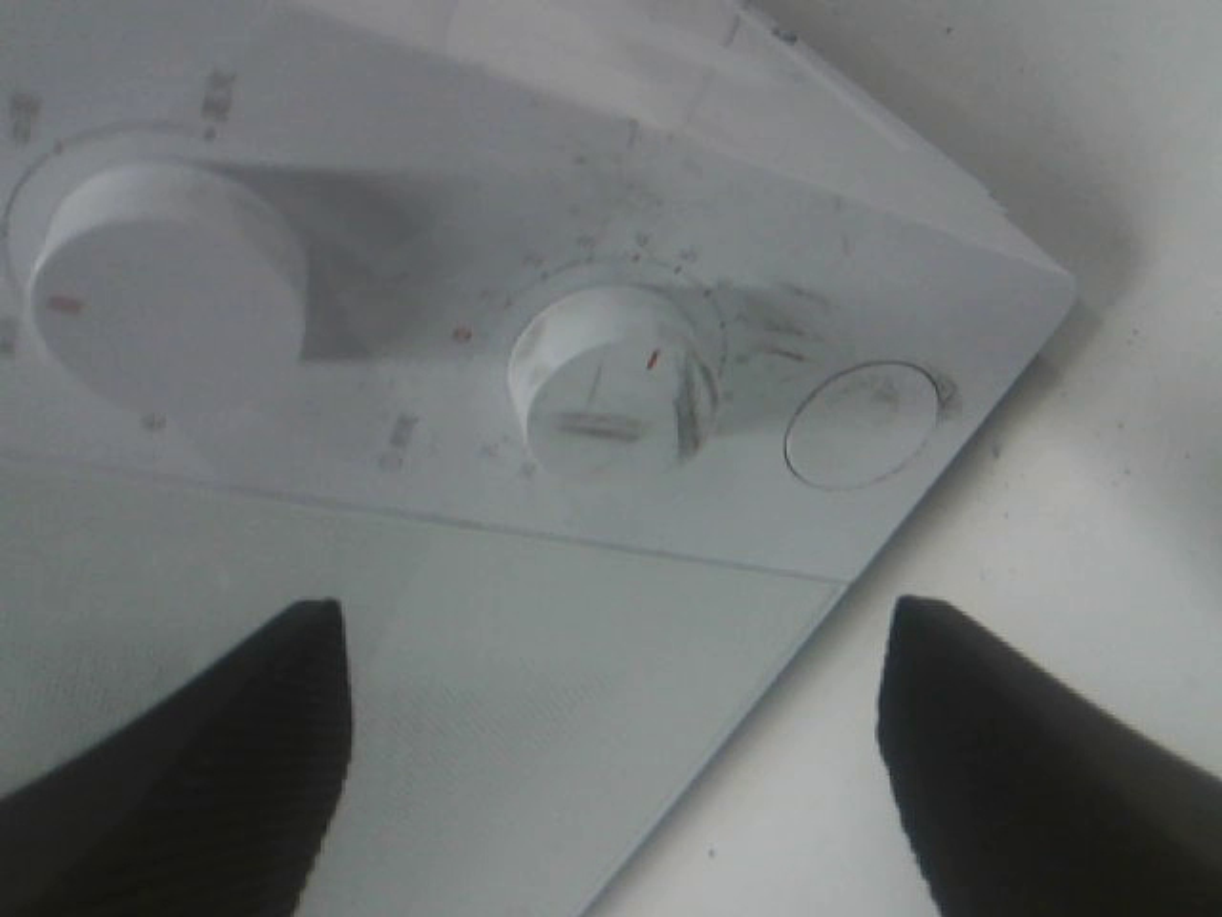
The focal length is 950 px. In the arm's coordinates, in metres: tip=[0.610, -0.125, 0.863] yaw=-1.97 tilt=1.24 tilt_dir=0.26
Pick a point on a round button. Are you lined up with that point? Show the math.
Round button: pixel (167, 277)
Going straight down, the gripper lands at: (1199, 749)
Error right in the picture ≈ -0.020 m
Error up in the picture ≈ 0.051 m
Picture right, in the arm's axes = (cos(yaw), sin(yaw)) = (cos(-1.97), sin(-1.97)) = (-0.389, -0.921)
Picture up, in the arm's axes = (-sin(yaw), cos(yaw)) = (0.921, -0.389)
Move = error right · picture right + error up · picture up = -0.020 · (-0.389, -0.921) + 0.051 · (0.921, -0.389) = (0.055, -0.001) m
New position = tip + move = (0.610, -0.125) + (0.055, -0.001) = (0.665, -0.126) m
Length of the move = √(0.055² + (-0.001)²) = 0.055 m
Lined up (within 0.02 m)? 0.055 ≥ 0.02, so no
